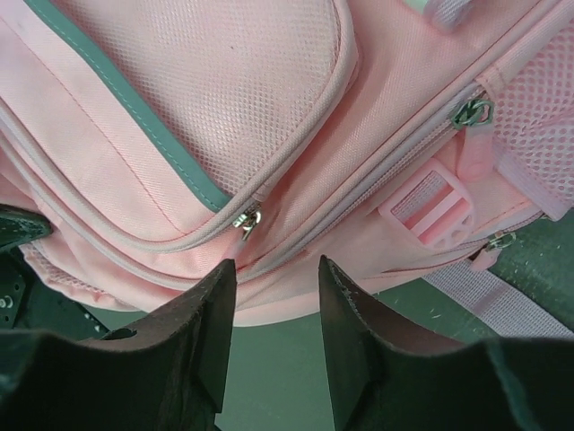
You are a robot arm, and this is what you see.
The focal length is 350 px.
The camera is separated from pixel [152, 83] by 16.1 cm.
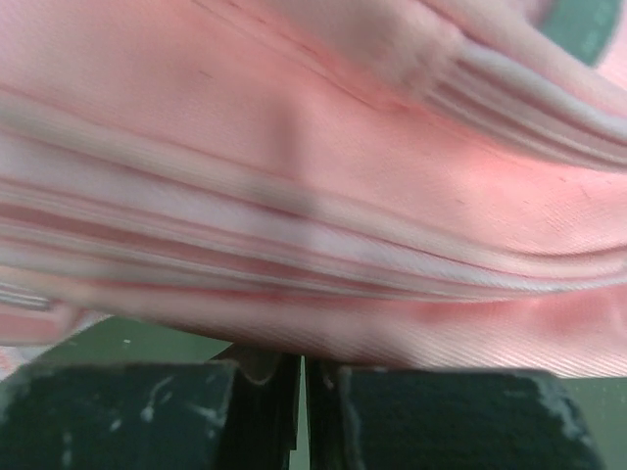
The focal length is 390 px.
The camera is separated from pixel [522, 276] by 7.5 cm.
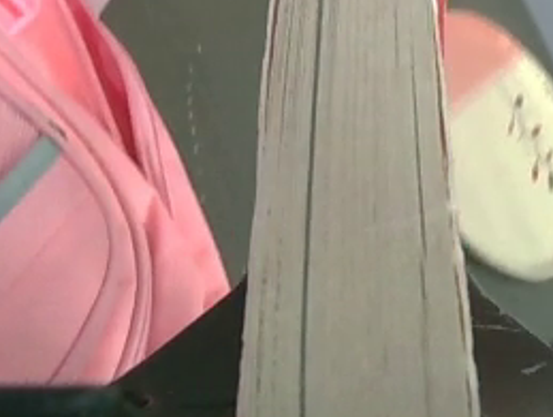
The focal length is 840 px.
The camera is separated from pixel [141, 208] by 37.1 cm.
